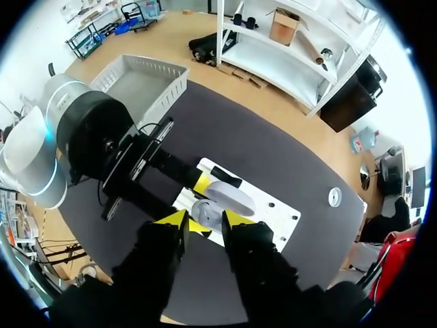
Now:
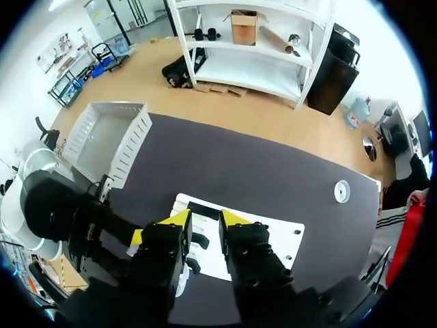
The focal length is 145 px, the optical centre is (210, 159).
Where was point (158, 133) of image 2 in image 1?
[191, 99]
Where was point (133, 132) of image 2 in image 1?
[170, 92]
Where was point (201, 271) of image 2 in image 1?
[209, 237]
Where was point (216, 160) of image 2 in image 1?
[242, 136]
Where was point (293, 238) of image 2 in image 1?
[290, 222]
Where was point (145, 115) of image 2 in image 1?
[184, 79]
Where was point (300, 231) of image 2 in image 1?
[297, 218]
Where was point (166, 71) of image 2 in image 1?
[193, 44]
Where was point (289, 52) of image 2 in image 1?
[319, 63]
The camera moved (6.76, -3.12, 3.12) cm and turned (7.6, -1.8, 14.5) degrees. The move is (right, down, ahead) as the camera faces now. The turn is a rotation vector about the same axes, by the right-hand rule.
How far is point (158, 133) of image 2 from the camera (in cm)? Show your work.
Same point in image 1: (191, 99)
Lens distortion: too large to triangulate
Depth by eye: about 37.7 cm
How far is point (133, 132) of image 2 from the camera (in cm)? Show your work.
Same point in image 1: (170, 92)
Lens distortion: too large to triangulate
Depth by eye: about 32.6 cm
